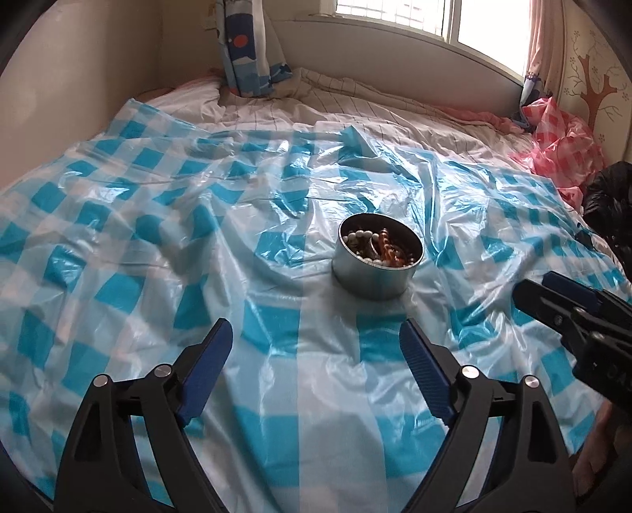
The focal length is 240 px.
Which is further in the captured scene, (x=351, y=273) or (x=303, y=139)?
(x=303, y=139)

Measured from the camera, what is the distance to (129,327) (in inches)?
7.44

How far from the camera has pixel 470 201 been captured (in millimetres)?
381

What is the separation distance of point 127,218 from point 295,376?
1.091 ft

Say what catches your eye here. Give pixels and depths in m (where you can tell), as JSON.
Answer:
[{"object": "window", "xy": [434, 19]}, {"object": "round metal tin", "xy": [373, 278], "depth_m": 0.234}, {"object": "blue patterned curtain", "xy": [248, 47]}, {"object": "black bag", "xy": [608, 205]}, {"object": "pink checked plastic sheet", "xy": [560, 142]}, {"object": "blue-and-white checked plastic sheet", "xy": [157, 245], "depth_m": 0.268}]

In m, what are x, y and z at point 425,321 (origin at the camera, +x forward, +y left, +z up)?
(0.232, -0.117, -0.068)

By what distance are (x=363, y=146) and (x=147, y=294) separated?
0.51m

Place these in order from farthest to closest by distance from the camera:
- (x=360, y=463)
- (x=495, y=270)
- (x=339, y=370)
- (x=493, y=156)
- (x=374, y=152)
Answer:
1. (x=493, y=156)
2. (x=374, y=152)
3. (x=495, y=270)
4. (x=339, y=370)
5. (x=360, y=463)

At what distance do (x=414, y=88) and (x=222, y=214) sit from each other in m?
1.09

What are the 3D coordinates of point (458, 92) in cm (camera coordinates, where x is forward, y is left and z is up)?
(84.8, -71.9, 81.8)

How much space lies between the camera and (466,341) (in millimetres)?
213

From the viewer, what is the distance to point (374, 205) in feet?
1.22

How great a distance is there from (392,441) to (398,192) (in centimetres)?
38.1

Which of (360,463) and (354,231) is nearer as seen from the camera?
(360,463)

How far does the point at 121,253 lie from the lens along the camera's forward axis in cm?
25.1

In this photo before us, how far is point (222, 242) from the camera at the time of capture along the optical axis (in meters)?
0.26

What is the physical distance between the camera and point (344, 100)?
79.2cm

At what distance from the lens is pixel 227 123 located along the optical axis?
61.4cm
